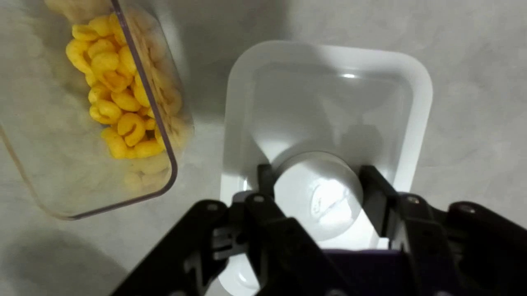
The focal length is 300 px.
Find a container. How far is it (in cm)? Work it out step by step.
Location: (334, 101)
Edges: (225, 137), (418, 156)
Size in the image = √((418 - 225)² + (156 - 137)²) = 194 px
Real size ≈ 11.3 cm
Distance from the camera = focal length · real size / size in the image = 300 · 11.3 / 194 = 17.5 cm
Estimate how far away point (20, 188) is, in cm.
36.0
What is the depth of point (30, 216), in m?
0.369
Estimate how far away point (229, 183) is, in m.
0.174
